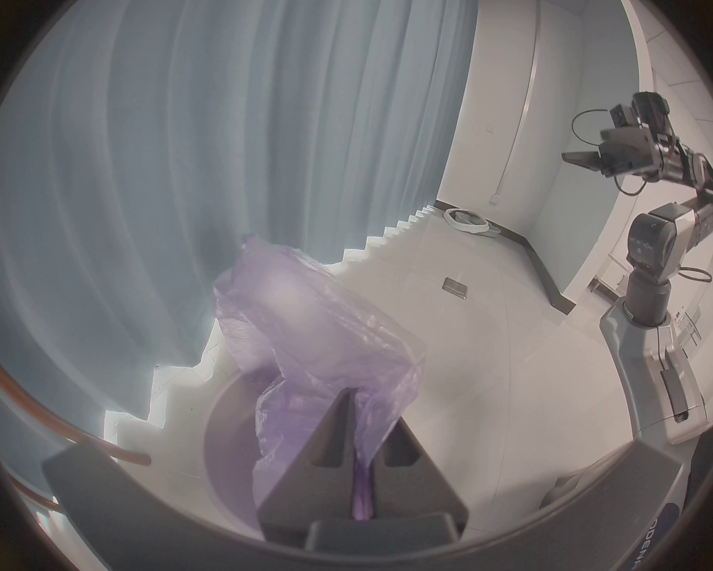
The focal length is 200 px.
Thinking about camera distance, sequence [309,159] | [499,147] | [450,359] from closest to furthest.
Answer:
[309,159]
[450,359]
[499,147]

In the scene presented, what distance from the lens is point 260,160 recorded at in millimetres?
403

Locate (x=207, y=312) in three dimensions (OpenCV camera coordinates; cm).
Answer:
(-39.8, 7.3, 45.5)

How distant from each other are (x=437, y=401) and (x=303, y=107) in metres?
0.784

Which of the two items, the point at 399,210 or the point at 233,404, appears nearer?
the point at 233,404

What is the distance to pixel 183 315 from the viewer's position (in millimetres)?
343

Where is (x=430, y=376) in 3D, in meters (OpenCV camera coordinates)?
(0.211, 0.259, 0.521)

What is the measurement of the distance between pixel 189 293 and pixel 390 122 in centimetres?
86.4

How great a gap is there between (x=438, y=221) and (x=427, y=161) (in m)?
0.575

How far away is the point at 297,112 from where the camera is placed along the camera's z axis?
0.352m

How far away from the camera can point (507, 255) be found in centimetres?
132.3

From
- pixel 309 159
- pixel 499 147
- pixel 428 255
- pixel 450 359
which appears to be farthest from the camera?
pixel 499 147

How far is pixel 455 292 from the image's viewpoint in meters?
0.854

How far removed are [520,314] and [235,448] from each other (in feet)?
3.642

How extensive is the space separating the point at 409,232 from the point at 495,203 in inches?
44.47

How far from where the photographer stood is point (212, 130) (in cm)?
23.2

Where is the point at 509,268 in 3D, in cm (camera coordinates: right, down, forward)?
(103.8, -11.8, 115.4)

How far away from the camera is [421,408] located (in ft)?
1.461

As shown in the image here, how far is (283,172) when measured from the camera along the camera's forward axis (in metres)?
0.442

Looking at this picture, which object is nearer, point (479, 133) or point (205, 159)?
point (205, 159)

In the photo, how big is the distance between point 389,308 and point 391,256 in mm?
391

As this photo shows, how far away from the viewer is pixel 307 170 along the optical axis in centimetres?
44.6
